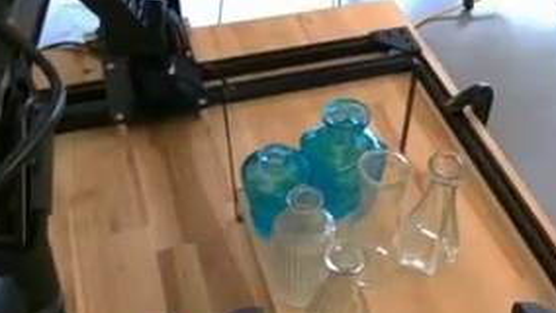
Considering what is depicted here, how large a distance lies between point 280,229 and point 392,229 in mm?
129

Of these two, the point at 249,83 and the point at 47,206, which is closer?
the point at 47,206

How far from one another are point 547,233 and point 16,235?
0.584m

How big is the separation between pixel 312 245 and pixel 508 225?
30.0cm

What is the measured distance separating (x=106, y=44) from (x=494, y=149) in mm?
484

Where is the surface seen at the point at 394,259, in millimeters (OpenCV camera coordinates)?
(121, 106, 642)

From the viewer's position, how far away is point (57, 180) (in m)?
0.787

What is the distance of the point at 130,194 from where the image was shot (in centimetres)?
76.9

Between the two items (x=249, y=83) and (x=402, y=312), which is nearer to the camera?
(x=402, y=312)

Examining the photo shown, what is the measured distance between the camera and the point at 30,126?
1.055ft

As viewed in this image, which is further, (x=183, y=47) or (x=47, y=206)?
(x=183, y=47)

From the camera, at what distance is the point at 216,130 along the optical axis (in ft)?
2.783

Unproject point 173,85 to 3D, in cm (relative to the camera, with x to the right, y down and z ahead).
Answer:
(-13.1, -8.9, 83.9)

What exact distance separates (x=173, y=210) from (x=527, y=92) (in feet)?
5.953

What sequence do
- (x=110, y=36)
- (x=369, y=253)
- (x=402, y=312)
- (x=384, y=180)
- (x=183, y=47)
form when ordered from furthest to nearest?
(x=183, y=47)
(x=110, y=36)
(x=369, y=253)
(x=402, y=312)
(x=384, y=180)

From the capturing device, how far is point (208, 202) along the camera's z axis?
2.490ft

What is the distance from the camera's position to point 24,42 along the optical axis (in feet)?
1.138

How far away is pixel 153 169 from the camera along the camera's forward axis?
800 mm

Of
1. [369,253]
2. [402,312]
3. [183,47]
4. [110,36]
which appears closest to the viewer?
[402,312]

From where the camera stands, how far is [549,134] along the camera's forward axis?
6.808ft

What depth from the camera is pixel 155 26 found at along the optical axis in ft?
2.455

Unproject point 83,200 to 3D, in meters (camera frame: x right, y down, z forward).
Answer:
(-0.226, 0.053, 0.764)

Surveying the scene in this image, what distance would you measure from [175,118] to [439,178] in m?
0.420
